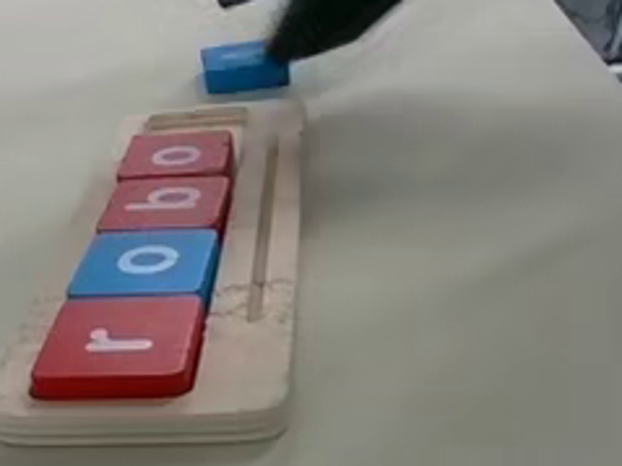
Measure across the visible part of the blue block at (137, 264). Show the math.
True span: about 3.3 cm
Opposite edges: (81, 264), (217, 264)
Apparent span = 217 - 81 = 136 px
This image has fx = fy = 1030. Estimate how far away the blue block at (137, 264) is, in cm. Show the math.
Distance = focal length * true span / apparent span = 1030 * 3.3 / 136 = 25.0 cm
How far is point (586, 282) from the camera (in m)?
0.24
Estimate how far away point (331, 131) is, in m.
0.34
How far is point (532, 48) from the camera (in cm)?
39.7
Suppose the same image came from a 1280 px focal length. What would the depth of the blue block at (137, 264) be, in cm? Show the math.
Distance = focal length * true span / apparent span = 1280 * 3.3 / 136 = 31.1 cm
